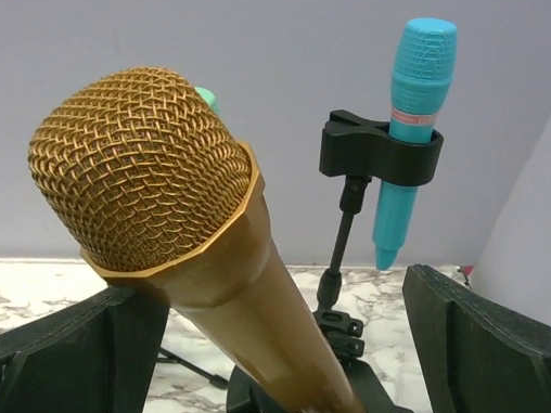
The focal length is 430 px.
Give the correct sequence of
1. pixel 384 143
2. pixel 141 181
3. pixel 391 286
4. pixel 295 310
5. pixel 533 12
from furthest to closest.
pixel 391 286 → pixel 533 12 → pixel 384 143 → pixel 295 310 → pixel 141 181

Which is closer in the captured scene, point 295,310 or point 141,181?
point 141,181

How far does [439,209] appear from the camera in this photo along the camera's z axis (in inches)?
25.04

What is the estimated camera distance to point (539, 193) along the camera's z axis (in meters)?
0.556

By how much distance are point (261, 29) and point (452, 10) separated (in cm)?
21.2

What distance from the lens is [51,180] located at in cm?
8.6

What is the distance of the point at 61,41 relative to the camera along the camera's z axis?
0.474 metres

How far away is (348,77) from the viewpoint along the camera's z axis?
0.507 meters

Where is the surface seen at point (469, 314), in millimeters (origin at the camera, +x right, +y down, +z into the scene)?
(44, 24, 92)

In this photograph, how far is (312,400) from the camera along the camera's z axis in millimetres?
158

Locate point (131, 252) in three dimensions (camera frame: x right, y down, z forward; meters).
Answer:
(-0.030, 0.010, 0.092)

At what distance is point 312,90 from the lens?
516mm

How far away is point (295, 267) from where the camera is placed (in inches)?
26.65

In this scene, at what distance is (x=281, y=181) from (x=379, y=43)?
0.711 feet

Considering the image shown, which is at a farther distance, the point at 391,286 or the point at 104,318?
the point at 391,286

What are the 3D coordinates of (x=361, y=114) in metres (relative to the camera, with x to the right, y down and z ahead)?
(0.109, -0.116, 0.536)

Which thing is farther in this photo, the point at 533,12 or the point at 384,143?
the point at 533,12

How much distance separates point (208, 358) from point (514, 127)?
1.652 feet

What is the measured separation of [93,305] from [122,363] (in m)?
0.017

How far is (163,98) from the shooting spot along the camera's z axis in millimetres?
88

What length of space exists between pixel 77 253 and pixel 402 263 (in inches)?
20.26

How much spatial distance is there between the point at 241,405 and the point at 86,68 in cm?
42.4

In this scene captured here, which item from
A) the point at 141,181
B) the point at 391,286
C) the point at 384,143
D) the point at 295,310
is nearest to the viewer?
the point at 141,181
